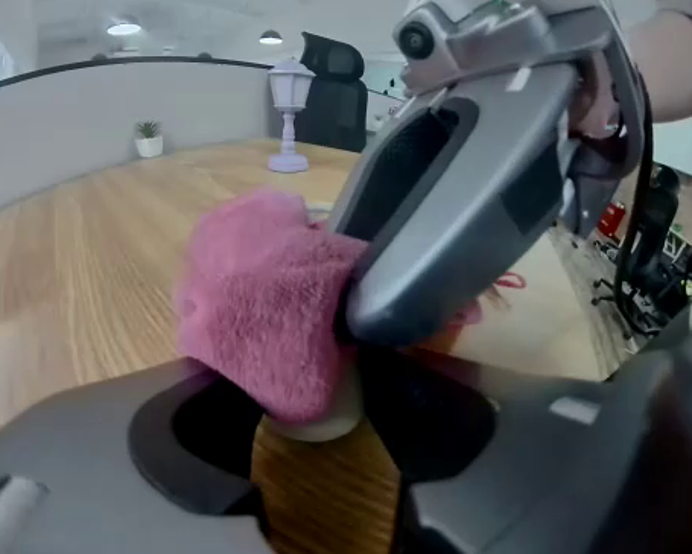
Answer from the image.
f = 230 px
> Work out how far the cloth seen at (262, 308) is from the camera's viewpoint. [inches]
2.6 in.
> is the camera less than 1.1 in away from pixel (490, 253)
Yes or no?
No.
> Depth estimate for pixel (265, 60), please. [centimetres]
397.5 cm.
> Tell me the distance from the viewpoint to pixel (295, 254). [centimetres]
7.4 cm.
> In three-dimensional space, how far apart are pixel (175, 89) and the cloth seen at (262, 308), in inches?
26.9 in.
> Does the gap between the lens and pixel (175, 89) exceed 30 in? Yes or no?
No.
